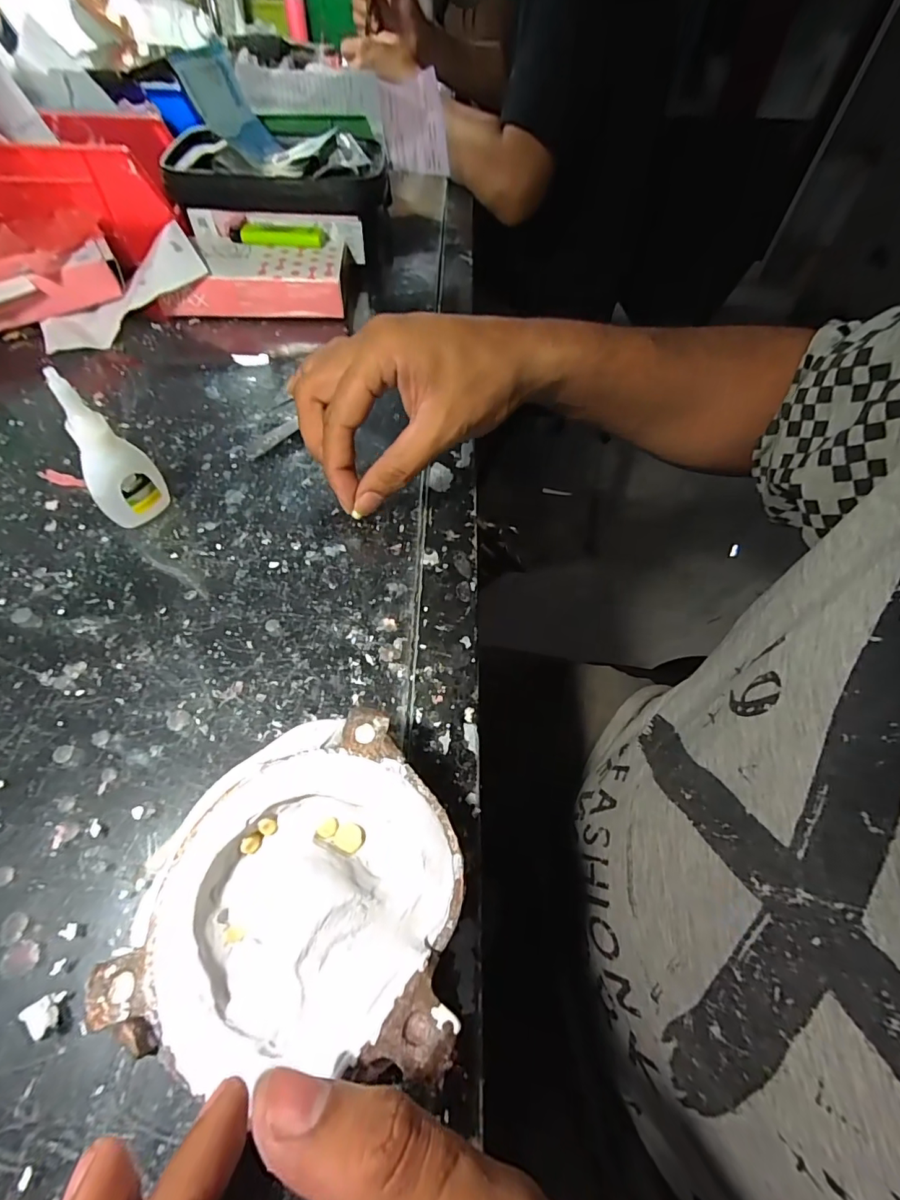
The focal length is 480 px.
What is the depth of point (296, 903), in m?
0.149
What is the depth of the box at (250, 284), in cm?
41.7
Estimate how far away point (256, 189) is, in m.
0.411
